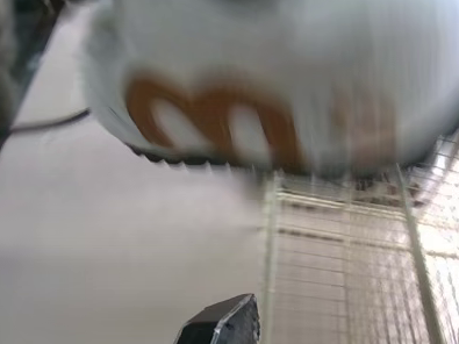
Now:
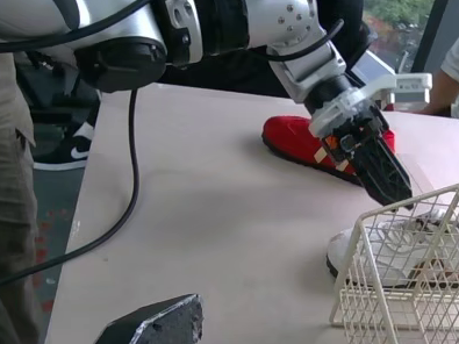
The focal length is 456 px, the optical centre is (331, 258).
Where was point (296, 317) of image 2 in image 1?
[229, 215]
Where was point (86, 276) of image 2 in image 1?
[26, 154]
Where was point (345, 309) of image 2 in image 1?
[278, 212]
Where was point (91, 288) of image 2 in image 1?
[29, 167]
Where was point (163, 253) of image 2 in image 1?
[107, 142]
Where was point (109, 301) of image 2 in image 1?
[45, 180]
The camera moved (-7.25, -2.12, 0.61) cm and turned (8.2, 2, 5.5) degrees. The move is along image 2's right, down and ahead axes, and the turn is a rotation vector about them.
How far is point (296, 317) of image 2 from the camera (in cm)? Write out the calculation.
Same point in image 1: (229, 215)
Lens distortion: small
Corrected for the turn = (229, 215) rotated by (-8.2, -2, -5.5) degrees = (212, 291)
Disparity in x = 212 - 296 = -84 px
Pixels from centre = 212 - 331 = -119 px
Depth = (focal length * move right - pixels from centre * move ahead) / disparity = (456 * (-7.25) - (-119) * 0.61) / (-84) = (-3306 - (-72.59)) / (-84) = -3233.41 / (-84) = 38.5 cm
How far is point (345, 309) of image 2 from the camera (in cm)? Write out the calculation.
Same point in image 1: (278, 212)
Lens distortion: small
Corrected for the turn = (278, 212) rotated by (-8.2, -2, -5.5) degrees = (261, 283)
Disparity in x = 261 - 345 = -84 px
Pixels from centre = 261 - 331 = -70 px
Depth = (focal length * move right - pixels from centre * move ahead) / disparity = (456 * (-7.25) - (-70) * 0.61) / (-84) = (-3306 - (-42.7)) / (-84) = -3263.3 / (-84) = 38.8 cm
